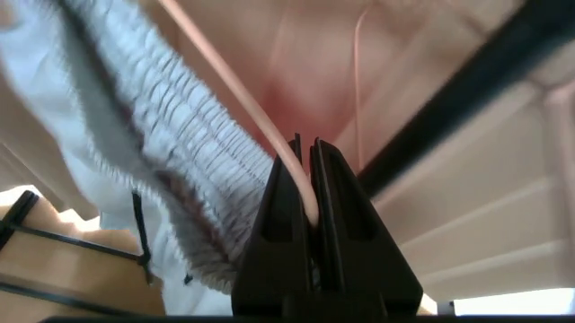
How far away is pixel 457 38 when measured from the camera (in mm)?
373

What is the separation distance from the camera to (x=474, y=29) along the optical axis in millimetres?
360

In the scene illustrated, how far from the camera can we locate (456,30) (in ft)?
1.197

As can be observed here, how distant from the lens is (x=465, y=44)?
37.8 centimetres

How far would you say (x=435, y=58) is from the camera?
0.401 meters

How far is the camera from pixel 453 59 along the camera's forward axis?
0.397 m

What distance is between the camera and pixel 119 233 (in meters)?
0.943

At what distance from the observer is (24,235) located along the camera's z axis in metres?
0.877
